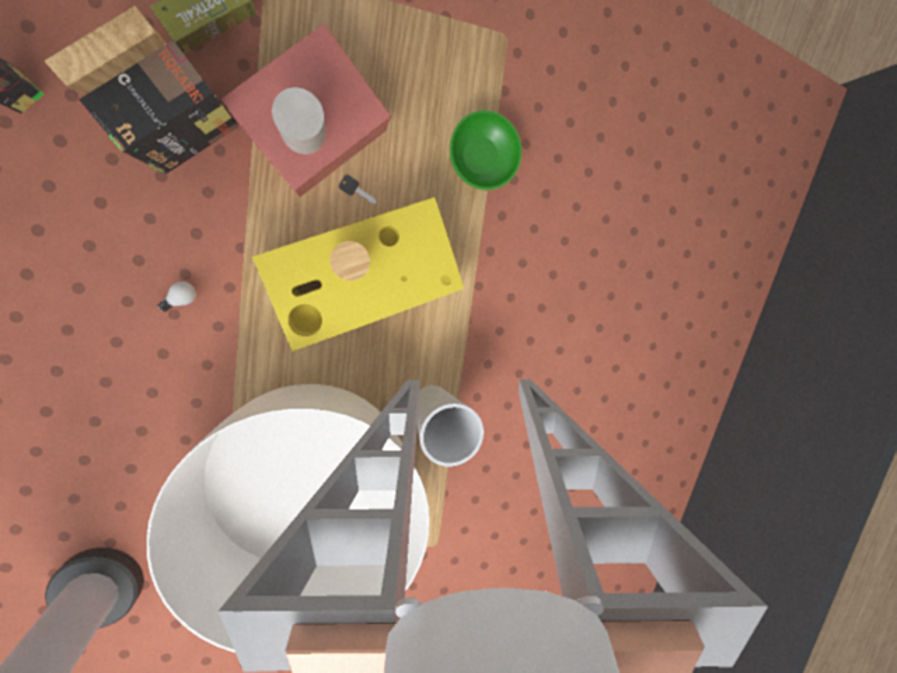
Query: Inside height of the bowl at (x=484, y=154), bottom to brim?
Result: 0.9 inches.
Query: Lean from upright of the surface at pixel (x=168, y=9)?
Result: 90 degrees.
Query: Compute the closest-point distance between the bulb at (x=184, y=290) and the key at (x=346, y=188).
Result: 7.6 inches.
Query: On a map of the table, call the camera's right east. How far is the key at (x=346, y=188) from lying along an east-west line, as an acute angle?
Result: 32 degrees.
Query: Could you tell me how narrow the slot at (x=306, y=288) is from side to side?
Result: 0.4 inches.
